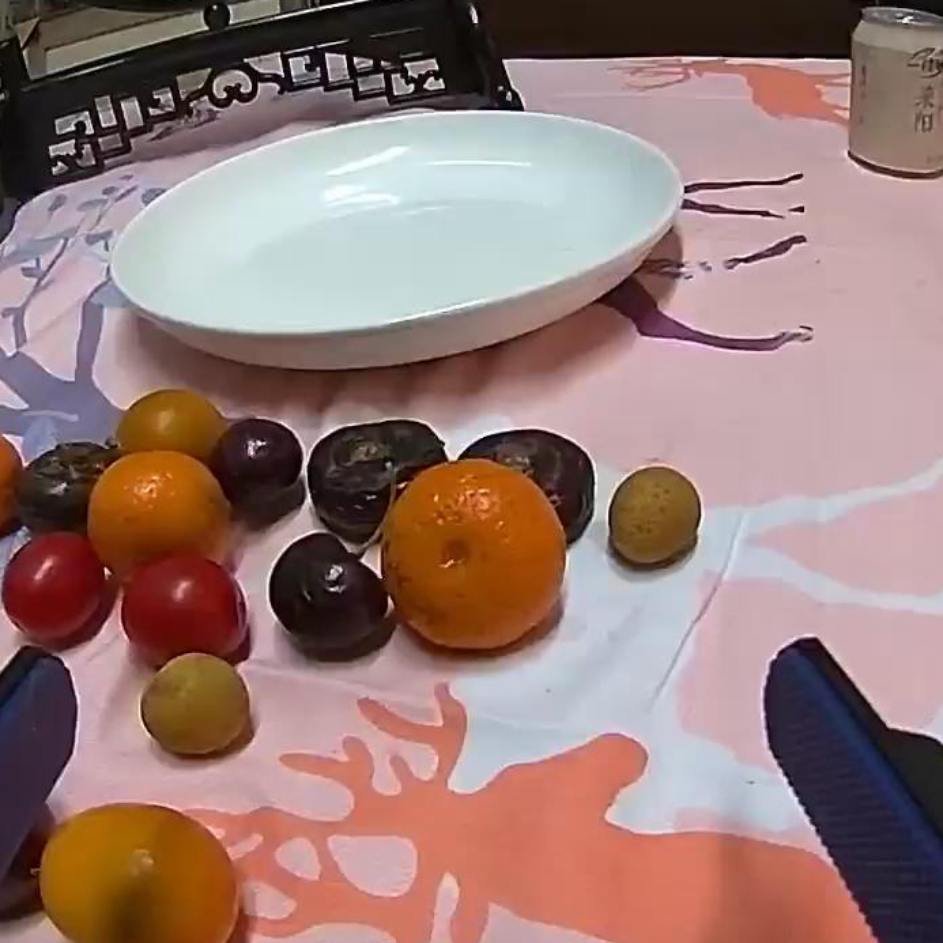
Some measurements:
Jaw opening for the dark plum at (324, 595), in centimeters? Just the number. 3.2
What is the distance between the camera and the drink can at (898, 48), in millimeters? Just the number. 369
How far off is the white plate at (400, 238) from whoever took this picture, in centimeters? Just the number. 40.0
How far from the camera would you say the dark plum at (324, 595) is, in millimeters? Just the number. 199
